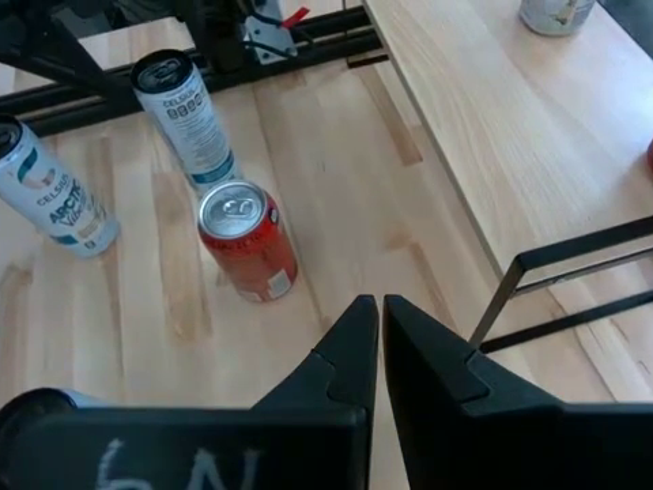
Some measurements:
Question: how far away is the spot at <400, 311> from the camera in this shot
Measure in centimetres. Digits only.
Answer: 9.4

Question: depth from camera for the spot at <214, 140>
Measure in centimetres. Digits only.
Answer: 43.6

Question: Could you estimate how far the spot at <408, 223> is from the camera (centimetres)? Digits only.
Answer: 46.1

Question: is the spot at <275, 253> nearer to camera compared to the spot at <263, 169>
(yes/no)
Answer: Yes.

